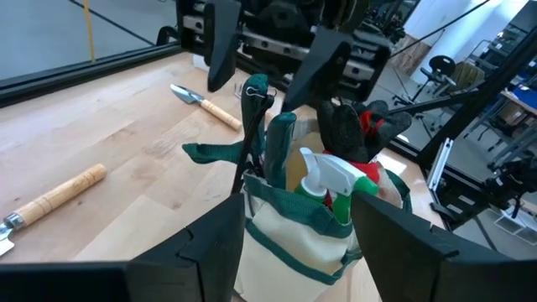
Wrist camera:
Operator: Find the left/right offset of the green-and-white spray bottle relative to the tips of the gripper.
Robot: Right: 4.3 cm
Operator: Distance of the green-and-white spray bottle from the lens?
Robot: 23.7 cm
